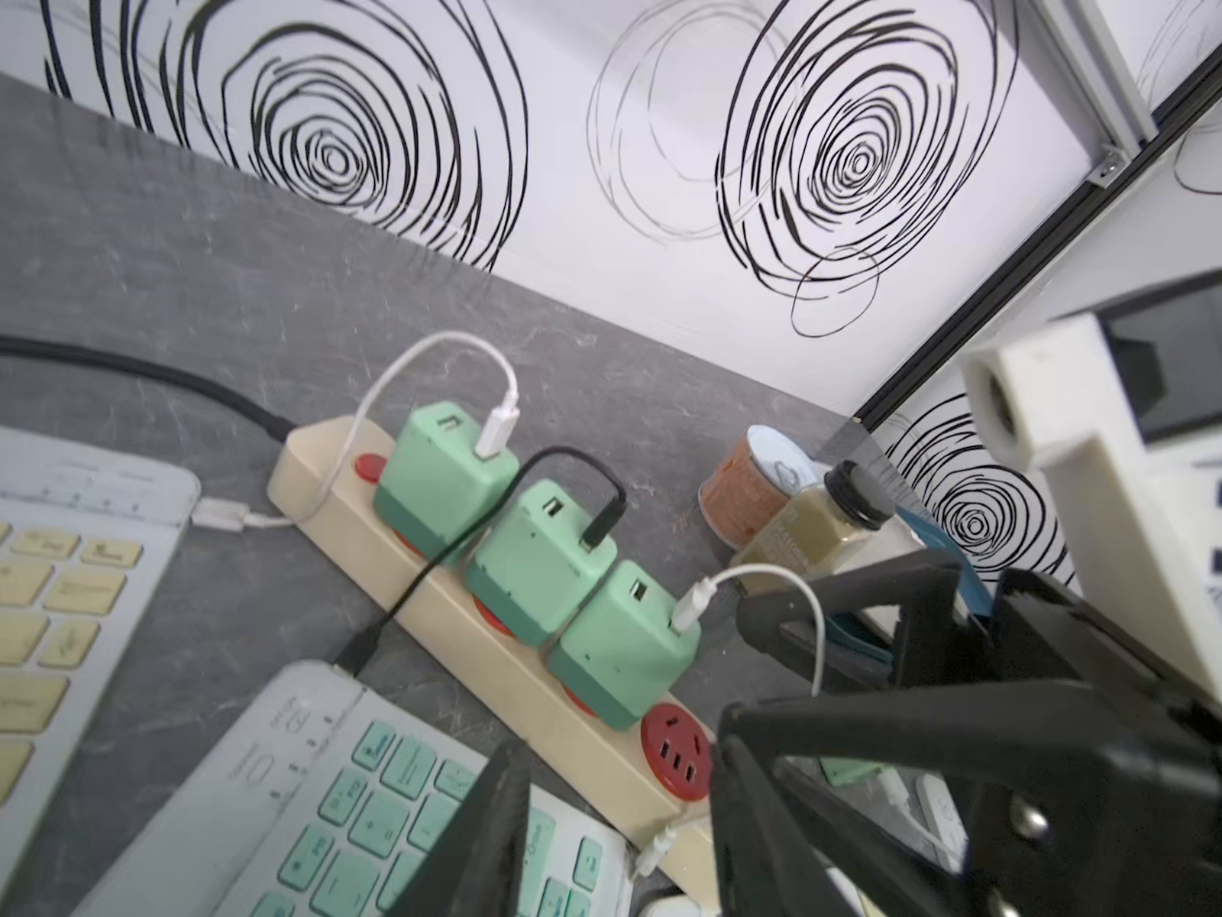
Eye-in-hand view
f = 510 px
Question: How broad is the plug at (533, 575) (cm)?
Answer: 5 centimetres

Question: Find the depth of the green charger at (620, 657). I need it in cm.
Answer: 18 centimetres

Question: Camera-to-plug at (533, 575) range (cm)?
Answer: 18 centimetres

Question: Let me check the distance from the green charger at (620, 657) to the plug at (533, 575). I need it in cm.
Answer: 4 centimetres

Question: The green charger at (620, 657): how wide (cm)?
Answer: 5 centimetres

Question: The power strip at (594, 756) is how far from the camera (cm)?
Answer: 20 centimetres

